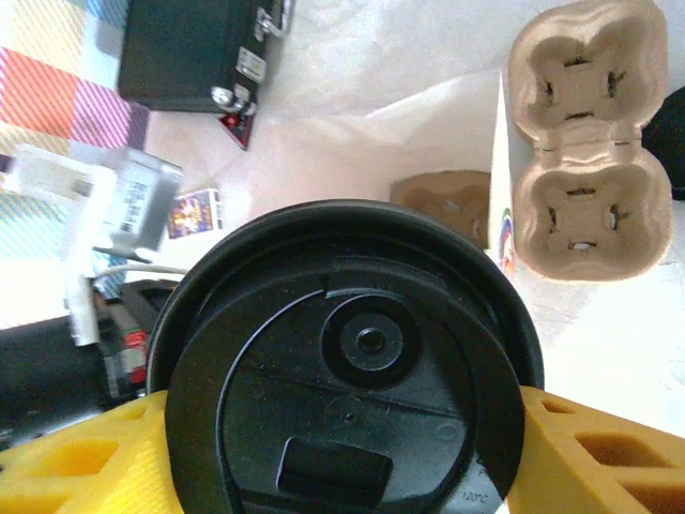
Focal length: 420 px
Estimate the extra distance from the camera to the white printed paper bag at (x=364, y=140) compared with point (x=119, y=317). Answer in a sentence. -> From the camera, the white printed paper bag at (x=364, y=140) is more distant than point (x=119, y=317) by 30.4 cm.
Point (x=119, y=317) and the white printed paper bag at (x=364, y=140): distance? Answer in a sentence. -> The estimated distance from the white printed paper bag at (x=364, y=140) to point (x=119, y=317) is 36.2 cm.
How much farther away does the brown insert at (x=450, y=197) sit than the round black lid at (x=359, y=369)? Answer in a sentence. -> The depth offset of the brown insert at (x=450, y=197) relative to the round black lid at (x=359, y=369) is 35.6 cm.
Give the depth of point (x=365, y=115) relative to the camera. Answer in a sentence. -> The estimated depth of point (x=365, y=115) from the camera is 47.4 cm.
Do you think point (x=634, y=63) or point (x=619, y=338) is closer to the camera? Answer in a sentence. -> Between point (x=634, y=63) and point (x=619, y=338), the one more in the foreground is point (x=634, y=63).
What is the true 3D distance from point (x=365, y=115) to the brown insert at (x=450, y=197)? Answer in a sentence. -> Taking depth into account, point (x=365, y=115) and the brown insert at (x=450, y=197) are 13.6 cm apart.
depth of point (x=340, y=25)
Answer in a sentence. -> Seen from the camera, point (x=340, y=25) lies at a depth of 48.7 cm.
